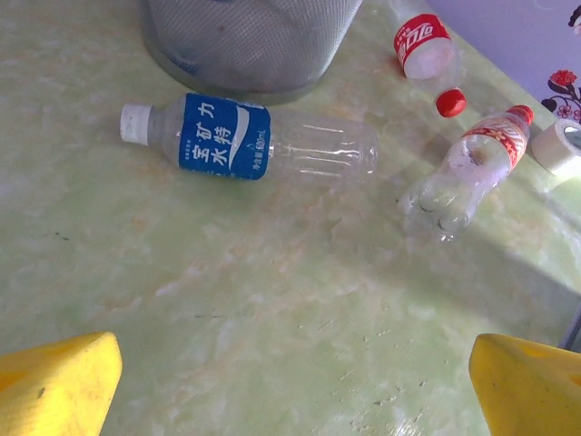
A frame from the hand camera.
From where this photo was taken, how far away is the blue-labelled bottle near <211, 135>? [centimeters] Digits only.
27

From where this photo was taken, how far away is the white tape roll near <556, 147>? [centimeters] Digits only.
43

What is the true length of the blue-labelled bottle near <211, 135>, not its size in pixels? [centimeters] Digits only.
21

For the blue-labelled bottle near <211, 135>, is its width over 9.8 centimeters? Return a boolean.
False

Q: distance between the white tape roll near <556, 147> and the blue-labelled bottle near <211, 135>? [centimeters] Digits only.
42

